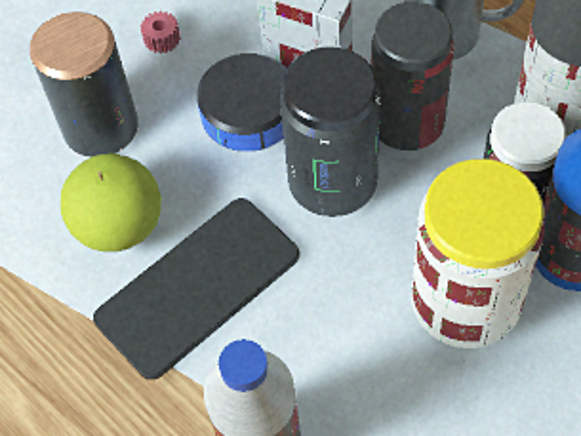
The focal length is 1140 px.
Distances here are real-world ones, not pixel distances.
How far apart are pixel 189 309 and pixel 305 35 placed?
0.832 ft

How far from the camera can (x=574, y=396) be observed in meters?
0.86

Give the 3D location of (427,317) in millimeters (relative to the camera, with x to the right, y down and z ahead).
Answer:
(105, 76, 867)

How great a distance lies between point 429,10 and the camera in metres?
0.89

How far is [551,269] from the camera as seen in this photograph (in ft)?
2.93

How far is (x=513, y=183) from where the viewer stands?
0.78 metres

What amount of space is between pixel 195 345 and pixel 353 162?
0.19 meters

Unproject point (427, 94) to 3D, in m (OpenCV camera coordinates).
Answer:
(0.109, -0.099, 0.900)

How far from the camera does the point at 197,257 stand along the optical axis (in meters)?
0.93

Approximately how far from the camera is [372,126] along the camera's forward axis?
85.4cm

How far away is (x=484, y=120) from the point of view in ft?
3.24

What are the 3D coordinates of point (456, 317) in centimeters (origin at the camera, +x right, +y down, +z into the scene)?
(12.2, 7.3, 83.4)

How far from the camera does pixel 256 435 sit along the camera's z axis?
74.5cm

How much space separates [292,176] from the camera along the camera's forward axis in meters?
0.92
